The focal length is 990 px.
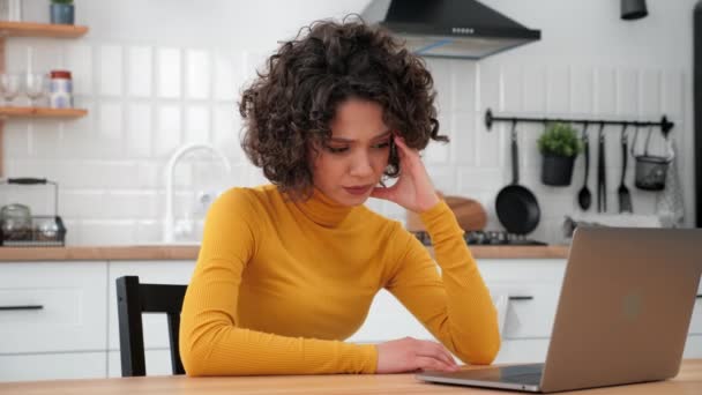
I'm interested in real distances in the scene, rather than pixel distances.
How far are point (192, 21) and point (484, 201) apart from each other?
1.39m

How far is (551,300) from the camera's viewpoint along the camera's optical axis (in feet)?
11.4

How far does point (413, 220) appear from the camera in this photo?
3803 mm

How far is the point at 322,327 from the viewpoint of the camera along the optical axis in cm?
180

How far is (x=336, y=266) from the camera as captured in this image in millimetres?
1854

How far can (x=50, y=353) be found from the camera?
301 centimetres

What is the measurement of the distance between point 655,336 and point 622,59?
3142 millimetres

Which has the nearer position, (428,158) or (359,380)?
(359,380)

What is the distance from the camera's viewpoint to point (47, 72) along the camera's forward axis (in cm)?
363

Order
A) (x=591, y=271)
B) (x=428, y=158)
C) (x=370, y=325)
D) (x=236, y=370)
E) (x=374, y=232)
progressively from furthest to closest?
1. (x=428, y=158)
2. (x=370, y=325)
3. (x=374, y=232)
4. (x=236, y=370)
5. (x=591, y=271)

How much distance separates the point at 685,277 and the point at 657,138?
3106 millimetres

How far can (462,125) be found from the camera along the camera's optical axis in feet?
13.5

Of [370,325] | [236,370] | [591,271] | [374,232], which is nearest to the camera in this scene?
[591,271]

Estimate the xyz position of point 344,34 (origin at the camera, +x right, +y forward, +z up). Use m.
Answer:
(-0.01, 1.77, 0.29)

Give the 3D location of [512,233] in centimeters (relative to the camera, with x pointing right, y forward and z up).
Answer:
(66, 405, -15)

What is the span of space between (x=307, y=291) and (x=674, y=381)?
0.65 m

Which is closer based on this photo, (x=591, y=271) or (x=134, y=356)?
(x=591, y=271)

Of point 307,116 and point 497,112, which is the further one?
point 497,112

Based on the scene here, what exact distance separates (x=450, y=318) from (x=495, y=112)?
7.90 ft

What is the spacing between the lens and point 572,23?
4.25 metres

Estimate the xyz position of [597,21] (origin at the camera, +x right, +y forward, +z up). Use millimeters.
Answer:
(1069, 4281, 763)

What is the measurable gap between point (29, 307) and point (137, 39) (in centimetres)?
120

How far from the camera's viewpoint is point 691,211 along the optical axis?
14.3 feet
